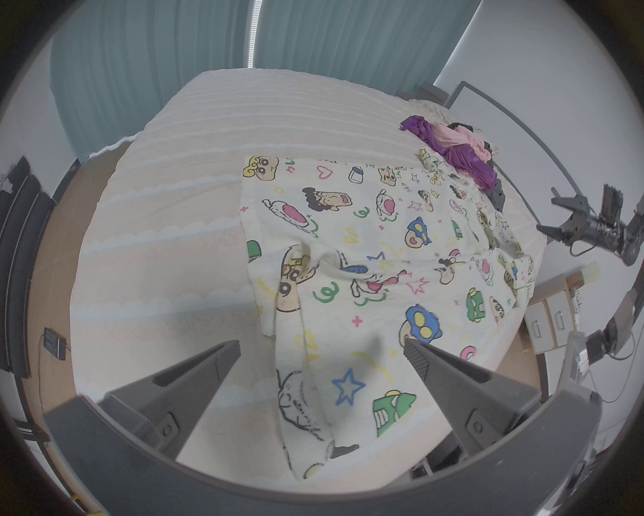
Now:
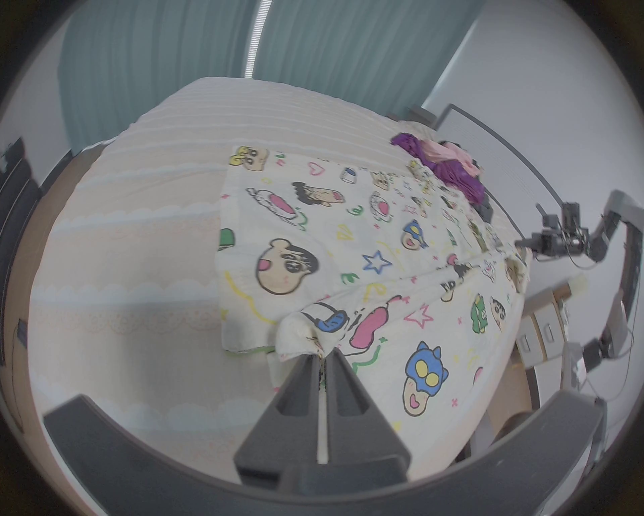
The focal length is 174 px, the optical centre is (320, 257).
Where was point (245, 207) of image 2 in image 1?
[262, 220]
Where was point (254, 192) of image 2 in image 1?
[269, 203]
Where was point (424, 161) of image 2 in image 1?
[435, 146]
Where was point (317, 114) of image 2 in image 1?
[323, 104]
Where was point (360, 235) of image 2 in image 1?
[365, 237]
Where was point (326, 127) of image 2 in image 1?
[333, 119]
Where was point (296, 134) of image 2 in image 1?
[303, 132]
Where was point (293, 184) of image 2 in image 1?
[303, 191]
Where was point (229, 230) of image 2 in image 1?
[254, 242]
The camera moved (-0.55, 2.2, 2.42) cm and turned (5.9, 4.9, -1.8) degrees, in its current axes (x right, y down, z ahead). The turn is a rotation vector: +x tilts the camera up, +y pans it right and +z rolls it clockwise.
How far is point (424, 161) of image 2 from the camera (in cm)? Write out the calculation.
In image 1: (435, 146)
Lens distortion: too large to triangulate
Estimated depth ~ 50.5 cm
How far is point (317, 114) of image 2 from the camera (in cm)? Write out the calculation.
In image 1: (323, 104)
Lens distortion: too large to triangulate
Estimated depth ~ 43.9 cm
